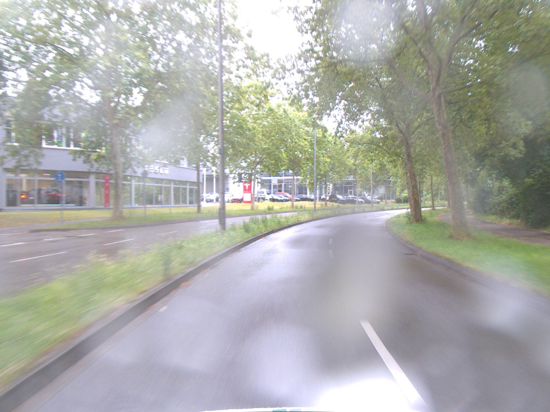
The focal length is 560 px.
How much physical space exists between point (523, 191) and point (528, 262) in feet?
75.6

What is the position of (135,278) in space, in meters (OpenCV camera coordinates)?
(-2.17, 1.09, 8.72)

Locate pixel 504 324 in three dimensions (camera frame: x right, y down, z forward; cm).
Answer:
(300, 148, 721)

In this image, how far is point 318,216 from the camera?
162 feet

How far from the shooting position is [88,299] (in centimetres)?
666

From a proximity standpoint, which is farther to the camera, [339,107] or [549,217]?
[339,107]

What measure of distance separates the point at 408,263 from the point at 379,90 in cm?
1840

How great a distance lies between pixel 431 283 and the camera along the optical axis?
1089cm

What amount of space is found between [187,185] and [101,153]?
95.5 feet

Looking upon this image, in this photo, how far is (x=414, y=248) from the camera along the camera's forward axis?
64.0ft

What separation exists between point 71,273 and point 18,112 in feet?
102

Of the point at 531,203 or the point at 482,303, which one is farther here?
the point at 531,203

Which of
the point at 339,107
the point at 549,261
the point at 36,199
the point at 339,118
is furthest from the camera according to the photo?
the point at 36,199

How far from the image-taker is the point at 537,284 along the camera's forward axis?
9.42 meters

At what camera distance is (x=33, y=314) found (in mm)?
5298

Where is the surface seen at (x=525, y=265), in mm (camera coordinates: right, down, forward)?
(5158, 1173, 11331)

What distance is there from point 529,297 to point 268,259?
275 inches

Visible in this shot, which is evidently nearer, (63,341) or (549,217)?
(63,341)

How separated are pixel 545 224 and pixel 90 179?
35.4 metres

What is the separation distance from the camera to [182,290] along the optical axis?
30.2 ft

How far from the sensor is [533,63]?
52.9 ft

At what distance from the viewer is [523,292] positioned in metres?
9.55

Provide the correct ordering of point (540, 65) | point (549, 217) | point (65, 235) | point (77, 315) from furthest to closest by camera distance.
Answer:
point (549, 217) → point (65, 235) → point (540, 65) → point (77, 315)
